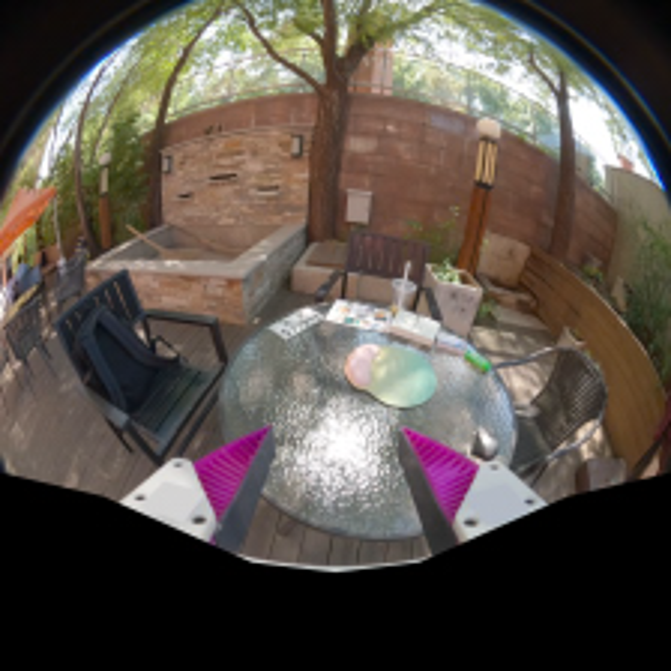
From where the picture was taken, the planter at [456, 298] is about 1.91 metres away.
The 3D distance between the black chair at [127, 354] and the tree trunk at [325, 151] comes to 3.01 metres.
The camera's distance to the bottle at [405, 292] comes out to 0.87 metres.
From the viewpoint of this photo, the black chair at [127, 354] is 0.81 metres away.
